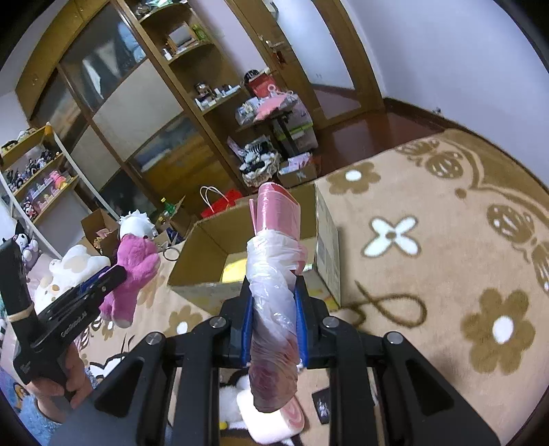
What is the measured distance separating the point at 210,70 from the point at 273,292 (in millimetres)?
1591

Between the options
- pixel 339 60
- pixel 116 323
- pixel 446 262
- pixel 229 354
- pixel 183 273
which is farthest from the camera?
pixel 339 60

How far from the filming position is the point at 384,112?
1618 mm

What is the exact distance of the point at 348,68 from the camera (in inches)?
55.99

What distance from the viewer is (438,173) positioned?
301 mm

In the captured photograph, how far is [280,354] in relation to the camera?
8.5 centimetres

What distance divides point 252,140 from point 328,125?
81.3 centimetres

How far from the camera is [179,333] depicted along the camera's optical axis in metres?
0.36

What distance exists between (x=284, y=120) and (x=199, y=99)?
581 millimetres

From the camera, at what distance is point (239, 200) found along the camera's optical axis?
1.00 metres

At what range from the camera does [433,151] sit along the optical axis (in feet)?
1.12

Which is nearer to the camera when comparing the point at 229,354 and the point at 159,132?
the point at 229,354

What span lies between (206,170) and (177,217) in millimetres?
440

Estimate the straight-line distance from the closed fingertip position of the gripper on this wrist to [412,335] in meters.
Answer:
0.19

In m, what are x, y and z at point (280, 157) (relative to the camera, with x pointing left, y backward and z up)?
(-0.046, -1.428, 0.491)

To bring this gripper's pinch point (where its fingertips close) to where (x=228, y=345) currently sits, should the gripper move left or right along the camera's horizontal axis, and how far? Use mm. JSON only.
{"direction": "left", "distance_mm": 18}

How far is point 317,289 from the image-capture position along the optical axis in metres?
0.22

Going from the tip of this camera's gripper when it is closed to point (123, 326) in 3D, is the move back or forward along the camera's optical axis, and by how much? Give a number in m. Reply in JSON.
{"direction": "forward", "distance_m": 0.035}

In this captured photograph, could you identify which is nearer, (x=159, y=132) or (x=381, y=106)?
(x=159, y=132)

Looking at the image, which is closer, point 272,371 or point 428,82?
point 272,371

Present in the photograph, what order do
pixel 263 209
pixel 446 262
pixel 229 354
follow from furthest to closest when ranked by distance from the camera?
pixel 446 262 > pixel 263 209 > pixel 229 354

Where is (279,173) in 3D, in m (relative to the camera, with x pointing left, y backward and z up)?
(-0.037, -1.300, 0.339)

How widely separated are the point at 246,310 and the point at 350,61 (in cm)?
212.5

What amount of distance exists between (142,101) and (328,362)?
153.8 centimetres

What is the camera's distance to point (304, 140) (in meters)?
1.50

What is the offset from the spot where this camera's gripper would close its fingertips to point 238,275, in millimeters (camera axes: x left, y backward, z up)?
(57, -200, -40)

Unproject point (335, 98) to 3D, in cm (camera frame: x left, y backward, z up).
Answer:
(-63.5, -183.0, 134.0)
